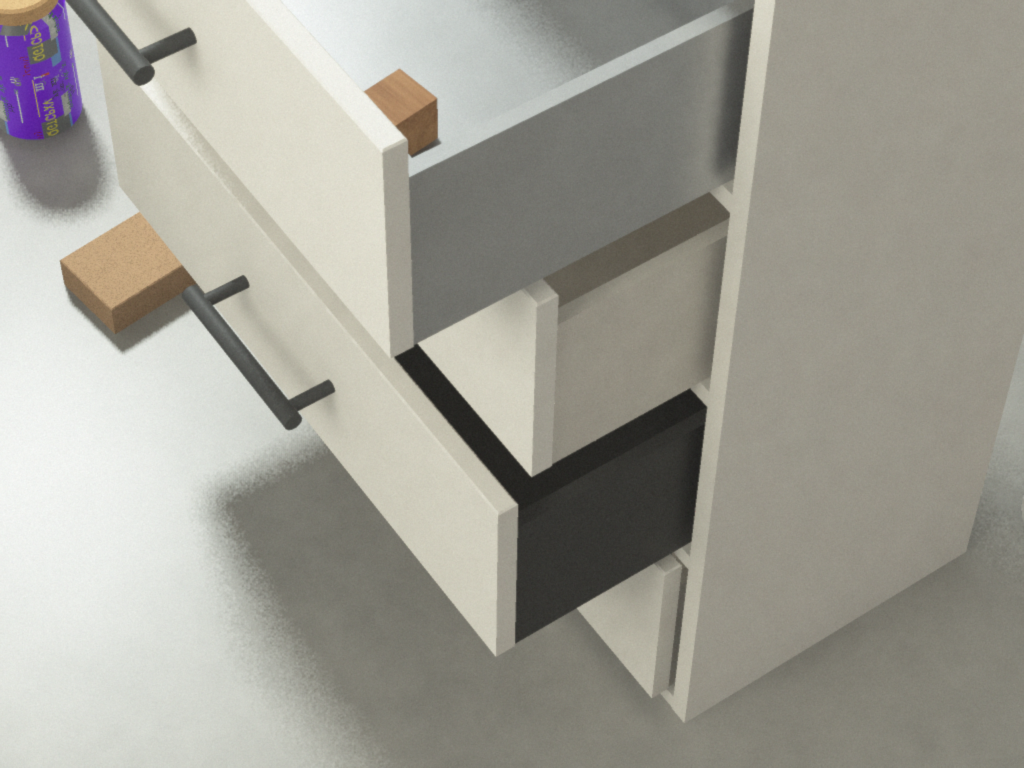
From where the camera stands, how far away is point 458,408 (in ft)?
4.80

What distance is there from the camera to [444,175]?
1.05 m

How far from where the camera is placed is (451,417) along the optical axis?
4.788 ft

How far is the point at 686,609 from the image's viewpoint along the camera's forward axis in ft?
4.73

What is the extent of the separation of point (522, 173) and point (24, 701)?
23.71 inches

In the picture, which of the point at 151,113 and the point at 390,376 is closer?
the point at 390,376

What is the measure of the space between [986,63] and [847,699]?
0.47 metres

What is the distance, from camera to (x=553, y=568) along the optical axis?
4.388ft

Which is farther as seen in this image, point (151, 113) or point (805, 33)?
point (151, 113)

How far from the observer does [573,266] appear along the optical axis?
1337 millimetres

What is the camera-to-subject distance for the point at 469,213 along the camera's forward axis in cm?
107.7

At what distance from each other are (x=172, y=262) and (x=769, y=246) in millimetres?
611

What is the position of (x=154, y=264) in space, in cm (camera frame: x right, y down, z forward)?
(-23.6, -7.9, 170.5)

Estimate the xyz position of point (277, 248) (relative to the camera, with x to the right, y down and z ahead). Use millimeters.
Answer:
(-124, -72, 1365)

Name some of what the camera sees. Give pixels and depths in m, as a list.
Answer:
- box (125, 273): 1.700 m

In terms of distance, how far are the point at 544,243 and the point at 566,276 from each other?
0.21m

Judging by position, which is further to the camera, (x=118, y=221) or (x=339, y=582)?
(x=118, y=221)

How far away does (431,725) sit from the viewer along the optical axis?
1.52 m
